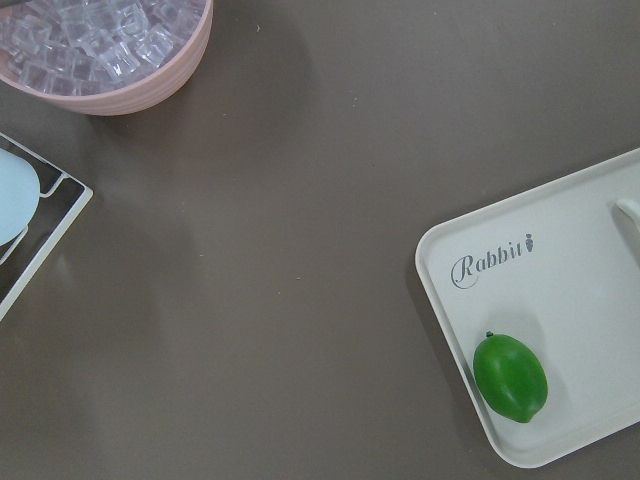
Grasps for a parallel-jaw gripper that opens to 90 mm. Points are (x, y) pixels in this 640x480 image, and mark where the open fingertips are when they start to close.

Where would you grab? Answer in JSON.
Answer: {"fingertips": [[491, 427], [509, 325]]}

